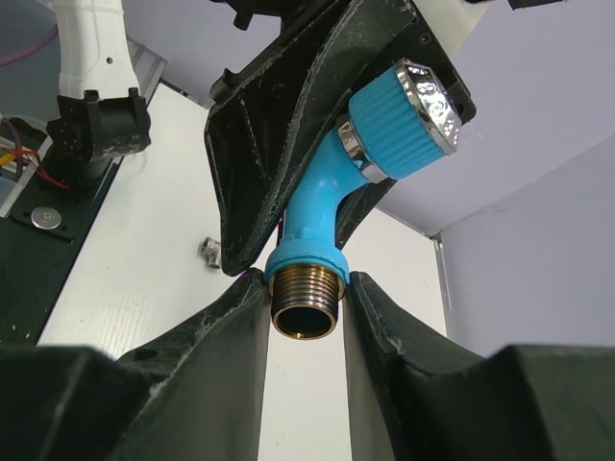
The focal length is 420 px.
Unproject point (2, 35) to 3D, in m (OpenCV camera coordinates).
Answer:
(-0.413, -0.265, 0.559)

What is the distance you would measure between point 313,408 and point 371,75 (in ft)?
1.724

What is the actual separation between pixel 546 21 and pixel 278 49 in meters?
0.637

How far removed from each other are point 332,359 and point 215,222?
280mm

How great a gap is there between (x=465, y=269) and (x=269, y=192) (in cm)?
87.9

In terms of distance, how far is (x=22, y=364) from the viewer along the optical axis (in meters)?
0.033

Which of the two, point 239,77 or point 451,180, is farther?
point 451,180

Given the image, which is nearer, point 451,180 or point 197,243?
point 197,243

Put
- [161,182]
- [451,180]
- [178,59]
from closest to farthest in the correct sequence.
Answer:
[161,182] < [178,59] < [451,180]

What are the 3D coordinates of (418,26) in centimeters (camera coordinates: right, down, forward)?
(4.5, -8.3, 16.6)

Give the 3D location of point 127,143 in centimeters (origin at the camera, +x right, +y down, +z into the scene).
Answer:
(-20.0, -9.7, 46.2)

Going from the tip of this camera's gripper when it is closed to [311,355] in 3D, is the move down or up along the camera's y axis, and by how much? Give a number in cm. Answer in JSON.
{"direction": "down", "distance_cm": 17.1}

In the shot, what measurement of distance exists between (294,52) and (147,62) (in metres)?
0.617

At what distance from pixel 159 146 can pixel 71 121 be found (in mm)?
207

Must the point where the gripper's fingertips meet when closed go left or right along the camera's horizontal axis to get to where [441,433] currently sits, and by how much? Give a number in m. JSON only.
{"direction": "right", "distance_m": 0.016}

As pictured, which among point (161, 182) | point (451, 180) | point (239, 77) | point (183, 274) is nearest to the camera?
point (239, 77)

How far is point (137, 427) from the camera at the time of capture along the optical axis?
0.145ft

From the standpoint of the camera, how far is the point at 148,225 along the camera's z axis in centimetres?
56.4

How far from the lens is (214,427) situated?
0.210 ft

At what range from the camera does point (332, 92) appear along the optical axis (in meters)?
0.157

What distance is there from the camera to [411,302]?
2.734 ft

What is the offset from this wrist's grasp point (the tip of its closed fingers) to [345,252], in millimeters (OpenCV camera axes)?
(72, 23, 636)

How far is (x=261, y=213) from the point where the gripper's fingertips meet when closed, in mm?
29

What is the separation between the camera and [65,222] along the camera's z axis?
0.493 m

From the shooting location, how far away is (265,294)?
125mm

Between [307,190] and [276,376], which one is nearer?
[307,190]

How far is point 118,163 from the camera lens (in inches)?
22.77
